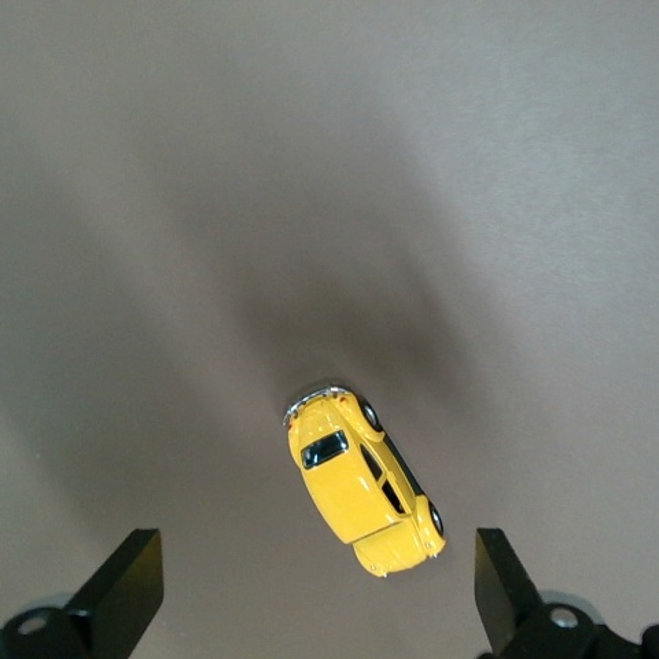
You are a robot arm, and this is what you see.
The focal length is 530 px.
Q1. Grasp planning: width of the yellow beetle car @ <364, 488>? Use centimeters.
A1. 5.0 cm.

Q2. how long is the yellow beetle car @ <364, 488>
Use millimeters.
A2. 104 mm.

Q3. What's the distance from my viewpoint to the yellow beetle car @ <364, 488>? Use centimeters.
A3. 25.7 cm.

